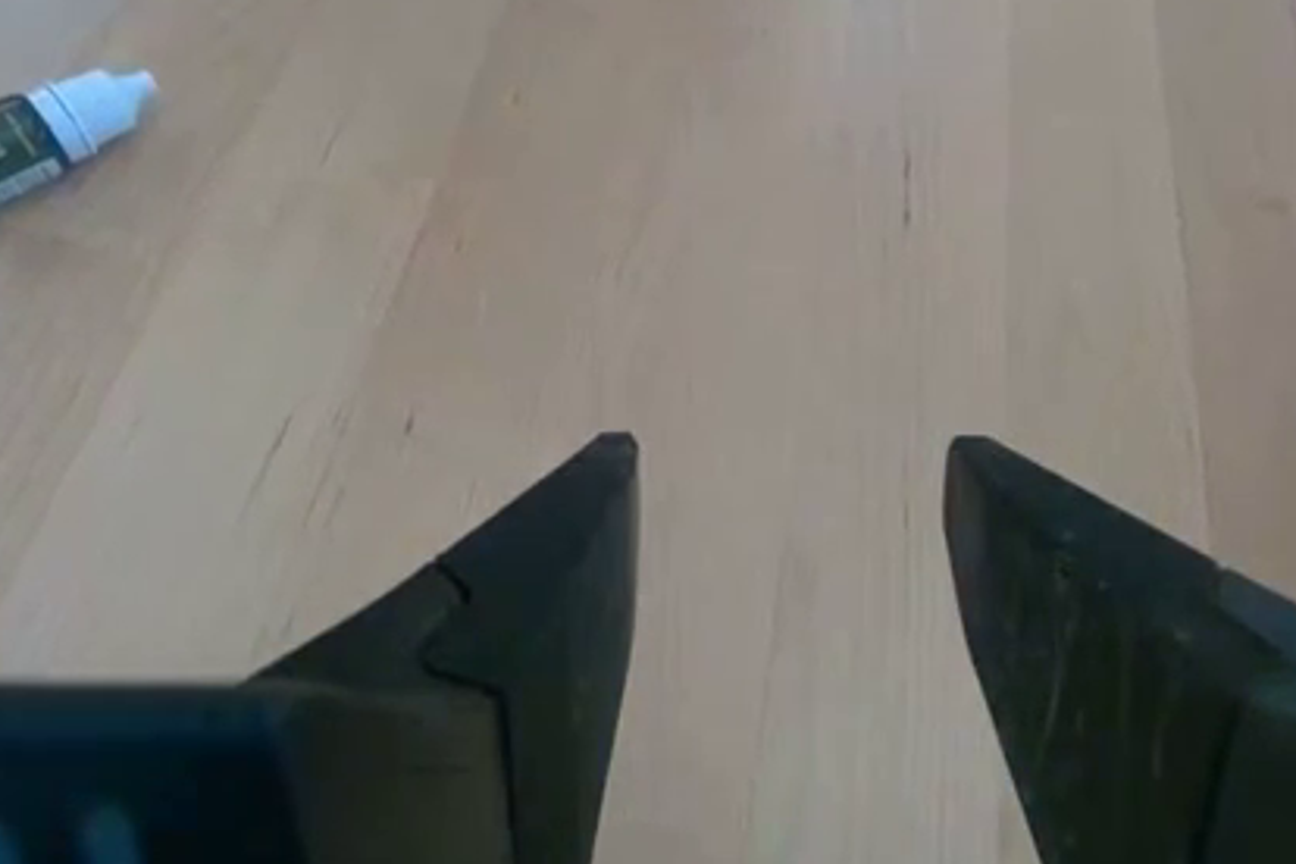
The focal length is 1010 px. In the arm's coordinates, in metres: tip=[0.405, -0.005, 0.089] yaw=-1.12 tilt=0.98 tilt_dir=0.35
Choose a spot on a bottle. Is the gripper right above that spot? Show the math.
Bottle: at (4, 148)
Where the gripper would land: (678, 729)
Error right in the picture ≈ -0.146 m
Error up in the picture ≈ 0.106 m
Picture right, in the arm's axes = (cos(yaw), sin(yaw)) = (cos(-1.12), sin(-1.12)) = (0.436, -0.900)
Picture up, in the arm's axes = (-sin(yaw), cos(yaw)) = (0.900, 0.436)
Move = error right × picture right + error up × picture up = -0.146 × (0.436, -0.900) + 0.106 × (0.900, 0.436) = (0.032, 0.178) m
Target = tip + move = (0.405, -0.005) + (0.032, 0.178) = (0.437, 0.173) m
Distance to move = √(0.032² + 0.178²) = 0.181 m
Lined up (within 0.02 m)? 0.181 ≥ 0.02, so no
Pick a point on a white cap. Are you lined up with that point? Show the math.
White cap: at (89, 104)
Where the gripper would land: (678, 729)
Error right in the picture ≈ -0.134 m
Error up in the picture ≈ 0.120 m
Picture right, in the arm's axes = (cos(yaw), sin(yaw)) = (cos(-1.12), sin(-1.12)) = (0.436, -0.900)
Picture up, in the arm's axes = (-sin(yaw), cos(yaw)) = (0.900, 0.436)
Move = error right × picture right + error up × picture up = -0.134 × (0.436, -0.900) + 0.120 × (0.900, 0.436) = (0.050, 0.173) m
Target = tip + move = (0.405, -0.005) + (0.050, 0.173) = (0.455, 0.168) m
Distance to move = √(0.050² + 0.173²) = 0.180 m
Lined up (within 0.02 m)? 0.180 ≥ 0.02, so no
